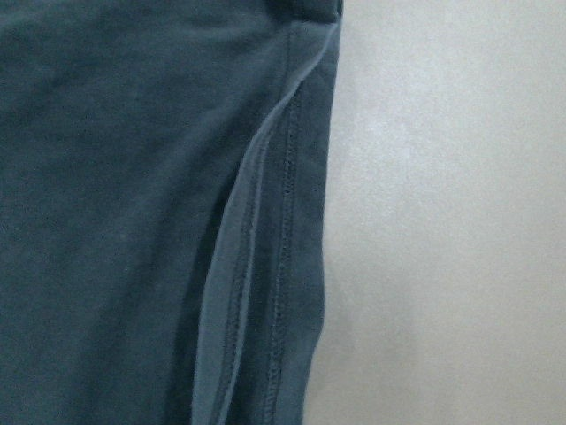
the spot at pixel column 377, row 225 depth: 200 millimetres.
camera range to the spot at pixel column 112, row 96: 188 millimetres.
sensor-to-spot at pixel column 206, row 147 distance: 186 millimetres.
the spot at pixel column 196, row 45 camera range: 201 millimetres.
distance from camera to the spot at pixel column 179, row 312: 169 millimetres.
camera-to-spot at pixel column 399, row 84 distance: 220 millimetres.
the spot at pixel column 406, row 186 z distance from camera: 207 millimetres.
distance from the spot at pixel column 377, row 225 to the spot at pixel column 112, row 96: 138 millimetres.
